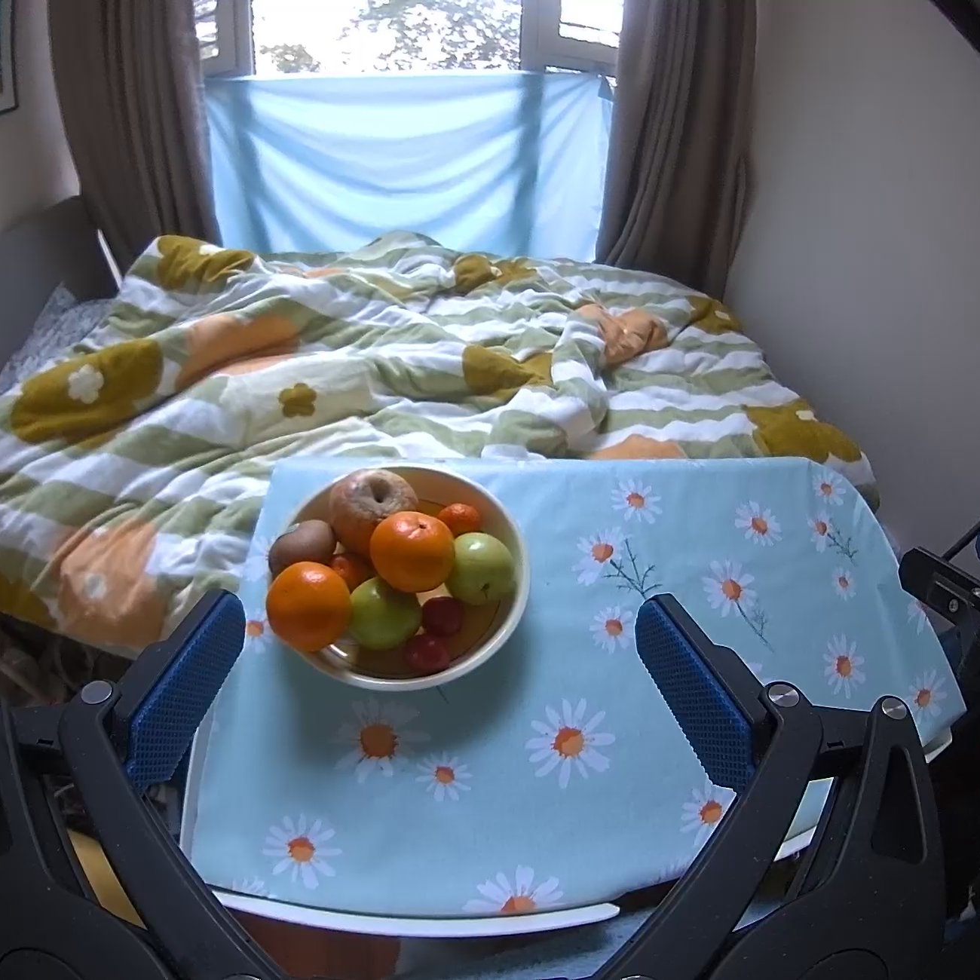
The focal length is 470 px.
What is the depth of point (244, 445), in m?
0.744
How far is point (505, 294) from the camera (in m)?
1.094
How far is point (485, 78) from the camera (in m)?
1.069
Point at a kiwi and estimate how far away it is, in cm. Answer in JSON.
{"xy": [301, 545], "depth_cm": 31.9}
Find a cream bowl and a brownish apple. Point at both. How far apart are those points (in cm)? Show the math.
Cream bowl: at (510, 604), depth ~ 32.6 cm
Brownish apple: at (375, 498), depth ~ 35.6 cm
Offset across the image ~ 12.7 cm
Depth offset = 35.6 - 32.6 = 3.0 cm
Total distance = sqrt(offset across the image**2 + depth offset**2) = sqrt(12.7**2 + 3.0**2) = 13.0 cm
